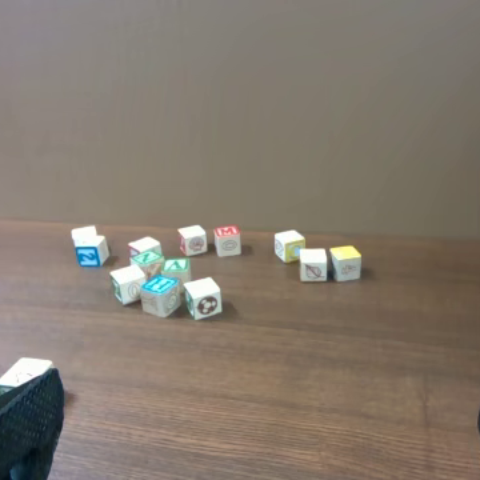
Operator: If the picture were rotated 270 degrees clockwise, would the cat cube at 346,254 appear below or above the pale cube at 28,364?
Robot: above
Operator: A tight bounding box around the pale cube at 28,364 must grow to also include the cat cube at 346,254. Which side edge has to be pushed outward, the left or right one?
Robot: right
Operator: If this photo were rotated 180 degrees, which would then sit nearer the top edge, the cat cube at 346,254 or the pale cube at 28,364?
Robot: the pale cube
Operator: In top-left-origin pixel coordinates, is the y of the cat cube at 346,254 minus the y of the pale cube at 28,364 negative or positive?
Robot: negative
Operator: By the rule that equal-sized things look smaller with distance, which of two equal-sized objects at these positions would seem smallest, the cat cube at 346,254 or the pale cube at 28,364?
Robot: the cat cube
